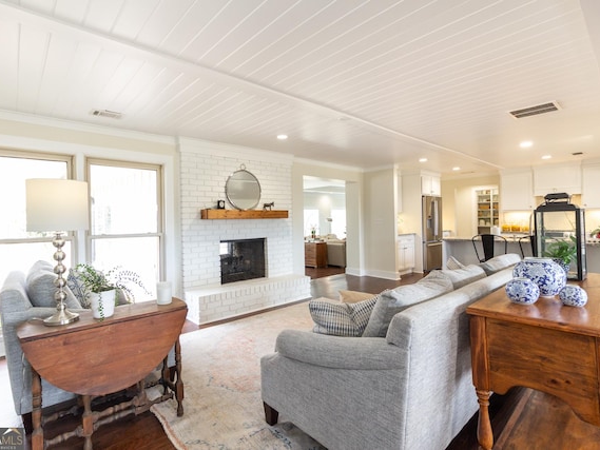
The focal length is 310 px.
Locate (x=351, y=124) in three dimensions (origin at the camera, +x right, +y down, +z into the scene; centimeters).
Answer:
(60, -116, 366)

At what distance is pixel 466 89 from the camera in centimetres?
273

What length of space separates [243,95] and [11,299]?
7.24 feet

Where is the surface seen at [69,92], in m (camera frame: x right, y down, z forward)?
(-1.95, -1.12, 2.61)

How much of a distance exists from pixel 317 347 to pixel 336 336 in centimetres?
14

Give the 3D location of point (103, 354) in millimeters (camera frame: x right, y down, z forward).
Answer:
(-1087, 718, 1718)

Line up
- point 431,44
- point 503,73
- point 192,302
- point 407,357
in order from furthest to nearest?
1. point 192,302
2. point 503,73
3. point 431,44
4. point 407,357

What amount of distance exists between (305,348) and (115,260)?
10.3 feet

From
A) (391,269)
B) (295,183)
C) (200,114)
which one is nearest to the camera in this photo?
(200,114)

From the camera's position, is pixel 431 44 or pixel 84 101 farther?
pixel 84 101

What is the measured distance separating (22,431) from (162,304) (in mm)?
1108

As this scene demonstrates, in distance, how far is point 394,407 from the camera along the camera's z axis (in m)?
1.30

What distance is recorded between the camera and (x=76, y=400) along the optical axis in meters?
2.10

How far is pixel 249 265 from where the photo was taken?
502 centimetres

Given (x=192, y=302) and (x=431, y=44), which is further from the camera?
(x=192, y=302)

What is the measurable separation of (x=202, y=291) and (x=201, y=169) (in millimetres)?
1668

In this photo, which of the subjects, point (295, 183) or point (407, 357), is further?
point (295, 183)

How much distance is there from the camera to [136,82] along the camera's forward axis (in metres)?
2.47

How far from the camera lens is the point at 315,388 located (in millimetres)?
1598

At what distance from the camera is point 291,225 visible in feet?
17.7

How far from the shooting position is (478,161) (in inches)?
244

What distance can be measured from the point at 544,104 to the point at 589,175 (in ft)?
15.1

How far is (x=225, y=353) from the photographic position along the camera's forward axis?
2.99m
